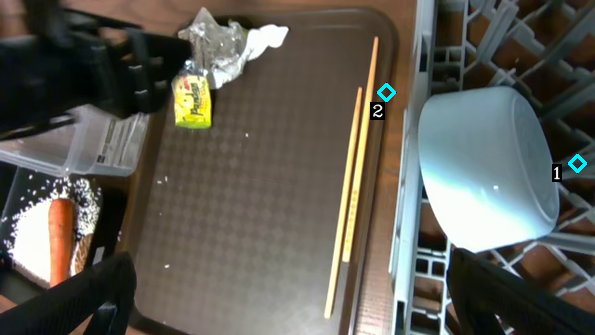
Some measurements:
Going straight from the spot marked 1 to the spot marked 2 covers 17.0cm.
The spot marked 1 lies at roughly 24.3cm from the camera.
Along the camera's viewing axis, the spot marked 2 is 31.6cm out.
